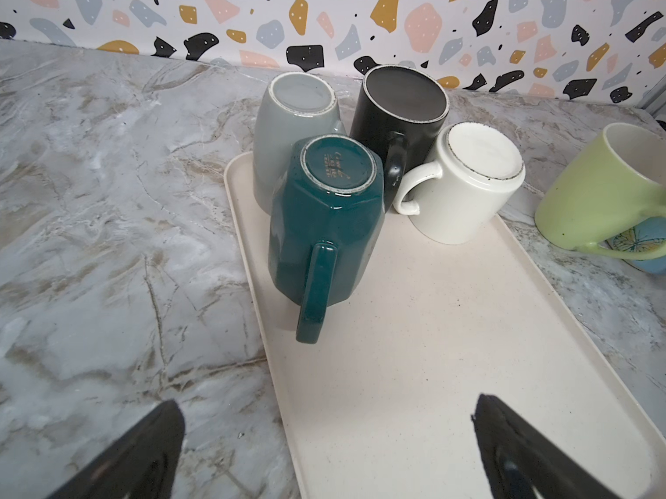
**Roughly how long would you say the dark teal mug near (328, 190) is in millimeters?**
121 millimeters

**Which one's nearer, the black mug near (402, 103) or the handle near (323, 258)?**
The handle

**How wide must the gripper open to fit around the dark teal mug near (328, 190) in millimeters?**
71 millimeters

